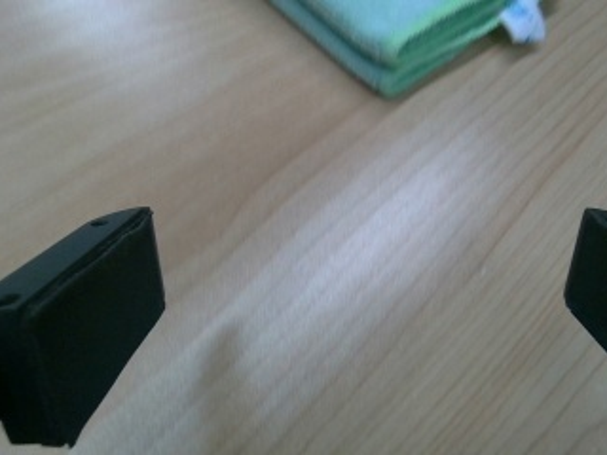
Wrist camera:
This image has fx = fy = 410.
Q1. closer to camera: the point at column 516, row 203 or the point at column 545, row 427? Answer in a sentence.
A1. Looking at the point at column 516, row 203 and the point at column 545, row 427, the camera sits closer to the point at column 545, row 427.

Q2. Distance of the point at column 516, row 203 relative to the point at column 306, row 209, in mm? Roughly is fine. Answer in a sentence.
A2. The 3D distance between the point at column 306, row 209 and the point at column 516, row 203 comes to 77 mm.

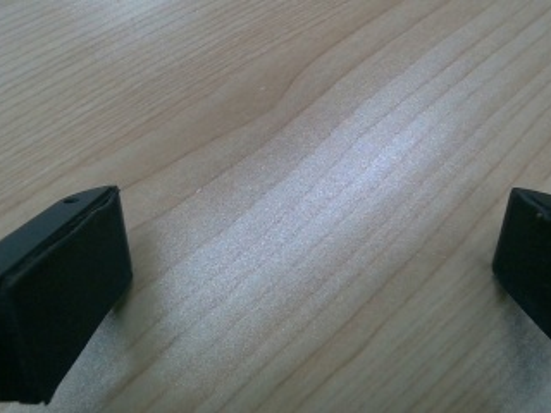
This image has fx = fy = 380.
Q3. closer to camera: the point at column 69, row 351 or the point at column 439, row 157? Answer in a sentence.
A3. Looking at the point at column 69, row 351 and the point at column 439, row 157, the camera sits closer to the point at column 69, row 351.

Q4. Distance of the point at column 439, row 157 relative to the point at column 450, row 357, in mm? Roughly is fine. Answer in a sentence.
A4. The 3D distance between the point at column 450, row 357 and the point at column 439, row 157 comes to 55 mm.

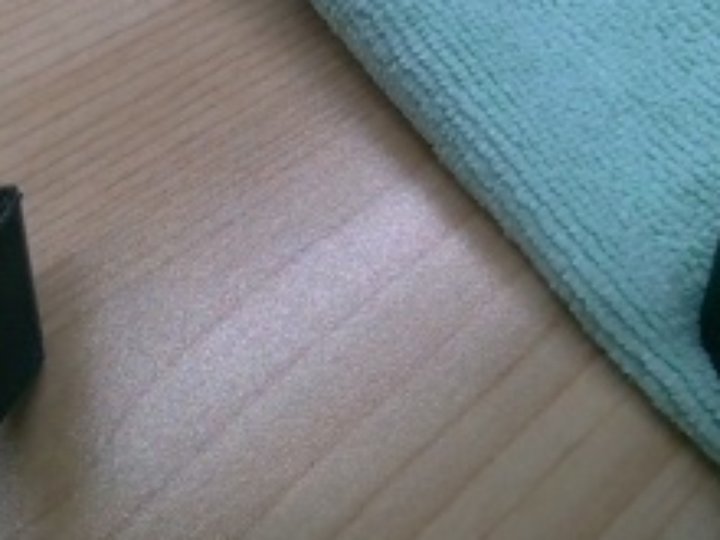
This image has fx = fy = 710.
Q5. Distance of the point at column 594, row 312 relative to the point at column 256, row 90, in mm? Roughly is fine. Answer in a sentence.
A5. The 3D distance between the point at column 256, row 90 and the point at column 594, row 312 comes to 61 mm.

